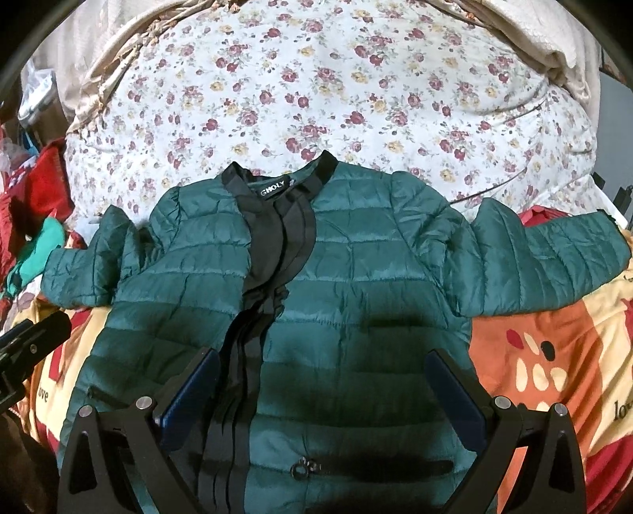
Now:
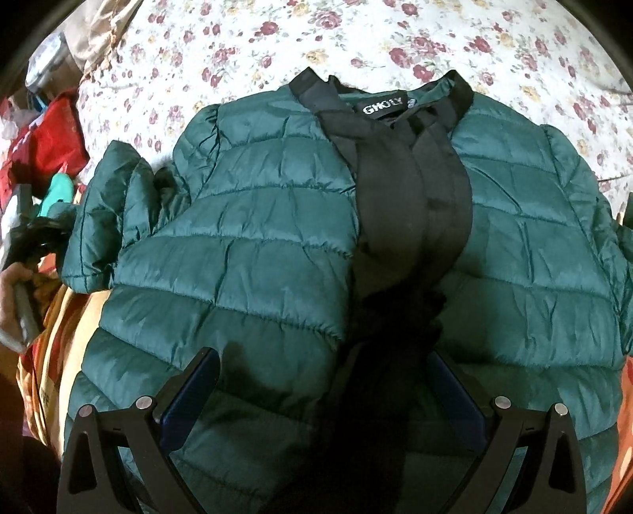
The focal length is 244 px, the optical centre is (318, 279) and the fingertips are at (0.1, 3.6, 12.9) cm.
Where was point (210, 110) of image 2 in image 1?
[174, 191]
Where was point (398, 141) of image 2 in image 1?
[275, 213]
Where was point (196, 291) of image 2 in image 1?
[169, 301]
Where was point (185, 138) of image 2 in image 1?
[158, 209]
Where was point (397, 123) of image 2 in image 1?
[279, 199]
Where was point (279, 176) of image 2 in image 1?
[213, 238]
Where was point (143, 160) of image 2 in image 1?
[131, 221]
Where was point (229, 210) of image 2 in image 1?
[186, 258]
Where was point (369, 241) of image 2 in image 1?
[253, 269]
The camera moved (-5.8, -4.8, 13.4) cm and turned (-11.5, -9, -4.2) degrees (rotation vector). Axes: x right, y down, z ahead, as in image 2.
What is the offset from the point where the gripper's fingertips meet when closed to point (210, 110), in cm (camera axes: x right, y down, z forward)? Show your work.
In image 1: (174, 191)
Lens distortion: too large to triangulate
Estimated depth ≈ 19.6 cm
Right of the camera ≈ -11.6 cm
Down from the camera ≈ -18.2 cm
From the fingertips = (right, down, depth) − fingertips = (-11.6, -18.2, 19.6) − (0.1, 3.6, 12.9) = (-11.7, -21.8, 6.7) cm
Between the fingers? no
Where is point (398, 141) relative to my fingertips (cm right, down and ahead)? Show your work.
In image 1: (275, 213)
Lens distortion: too large to triangulate
Estimated depth ≈ 14.9 cm
Right of the camera ≈ 5.8 cm
Down from the camera ≈ -10.0 cm
From the fingertips = (right, down, depth) − fingertips = (5.8, -10.0, 14.9) − (0.1, 3.6, 12.9) = (5.7, -13.6, 2.0) cm
Between the fingers? no
